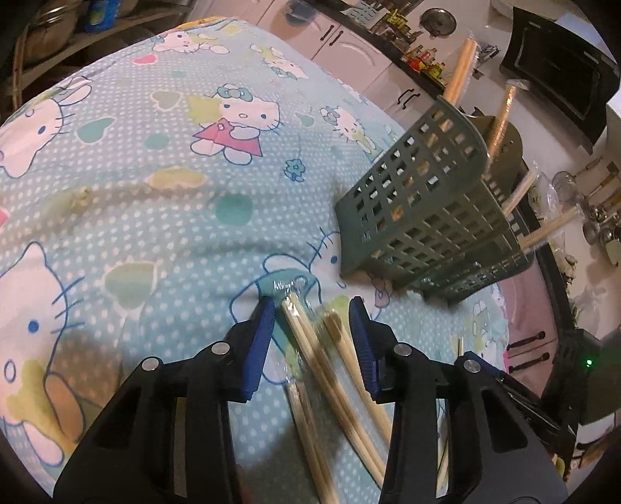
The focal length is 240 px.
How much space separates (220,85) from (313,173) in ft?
0.43

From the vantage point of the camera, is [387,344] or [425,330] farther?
[425,330]

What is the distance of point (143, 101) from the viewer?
123 mm

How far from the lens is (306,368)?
114mm

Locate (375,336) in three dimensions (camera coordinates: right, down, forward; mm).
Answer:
(25, 34, 86)

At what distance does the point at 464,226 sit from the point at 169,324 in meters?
0.17

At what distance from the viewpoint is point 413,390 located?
0.06 meters

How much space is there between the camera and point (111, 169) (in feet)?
0.30

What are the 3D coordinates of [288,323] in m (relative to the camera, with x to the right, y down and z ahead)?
(-0.011, 0.040, 0.120)

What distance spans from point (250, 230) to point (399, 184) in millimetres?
94

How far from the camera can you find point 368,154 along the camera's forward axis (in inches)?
11.03

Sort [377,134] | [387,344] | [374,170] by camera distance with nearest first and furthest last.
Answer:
[387,344], [374,170], [377,134]

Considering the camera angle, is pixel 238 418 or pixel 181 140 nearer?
pixel 238 418

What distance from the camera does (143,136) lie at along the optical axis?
0.11m

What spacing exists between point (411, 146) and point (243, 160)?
11.4 centimetres

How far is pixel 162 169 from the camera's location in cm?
11.3

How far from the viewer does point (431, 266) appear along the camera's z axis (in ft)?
0.54

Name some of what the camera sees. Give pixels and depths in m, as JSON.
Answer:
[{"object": "blue dotted cartoon-cat cloth", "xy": [155, 174], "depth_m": 0.107}, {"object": "wrapped chopsticks", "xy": [310, 349], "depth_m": 0.117}]
